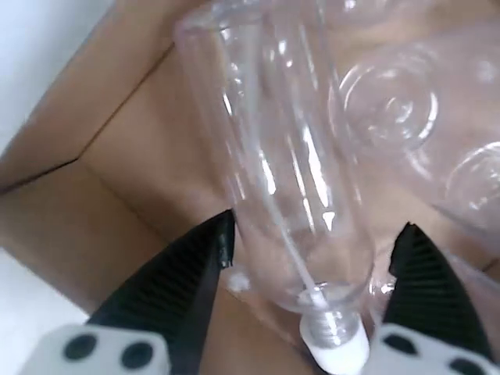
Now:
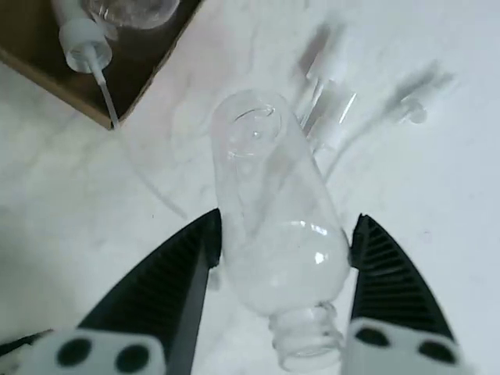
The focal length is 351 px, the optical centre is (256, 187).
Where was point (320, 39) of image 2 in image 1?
out of view
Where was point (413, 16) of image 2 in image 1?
out of view
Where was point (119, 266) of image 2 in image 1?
out of view
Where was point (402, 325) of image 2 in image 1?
on the gripper
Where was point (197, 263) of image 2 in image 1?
on the gripper
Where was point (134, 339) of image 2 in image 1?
on the gripper
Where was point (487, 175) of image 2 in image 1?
out of view
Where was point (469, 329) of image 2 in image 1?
out of view
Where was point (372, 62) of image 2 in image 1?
out of view
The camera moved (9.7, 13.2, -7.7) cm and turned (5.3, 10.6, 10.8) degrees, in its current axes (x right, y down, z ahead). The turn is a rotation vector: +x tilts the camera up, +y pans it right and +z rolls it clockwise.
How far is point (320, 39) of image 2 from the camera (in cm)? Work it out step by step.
Match in image 1: out of view, so can't triangulate
Depth by eye ≈ 27.5 cm
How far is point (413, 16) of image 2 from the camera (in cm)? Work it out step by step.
Match in image 1: out of view, so can't triangulate
Depth by eye ≈ 29.4 cm
